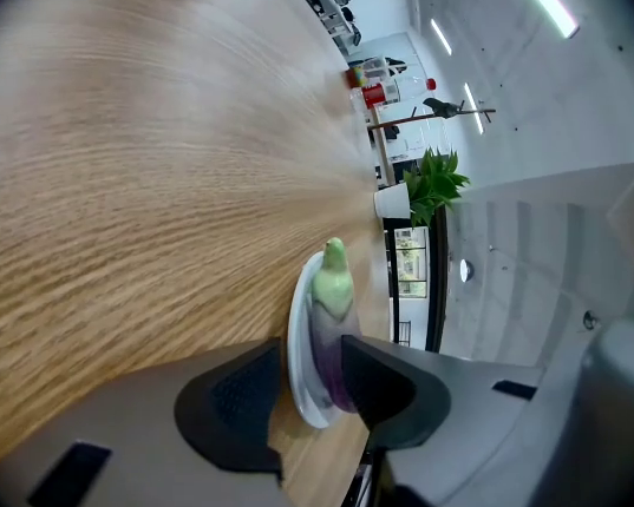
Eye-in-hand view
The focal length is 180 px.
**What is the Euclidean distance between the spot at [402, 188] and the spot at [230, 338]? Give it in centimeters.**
approximately 51.3cm

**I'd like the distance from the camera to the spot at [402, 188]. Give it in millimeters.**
approximately 448mm

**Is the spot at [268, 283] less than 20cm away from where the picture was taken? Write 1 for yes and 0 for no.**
1

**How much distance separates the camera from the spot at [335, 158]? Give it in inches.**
approximately 9.1in

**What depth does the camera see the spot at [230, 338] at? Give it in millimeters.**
approximately 74mm

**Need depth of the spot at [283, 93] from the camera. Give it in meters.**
approximately 0.126m

